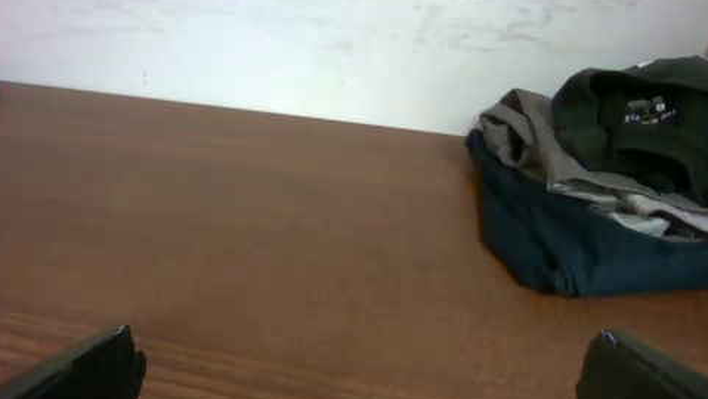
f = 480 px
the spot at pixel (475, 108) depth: 23.4 inches
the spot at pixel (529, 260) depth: 14.8 inches
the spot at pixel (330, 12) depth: 21.8 inches
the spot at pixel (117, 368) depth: 3.5 inches
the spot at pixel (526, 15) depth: 20.8 inches
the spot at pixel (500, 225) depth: 16.7 inches
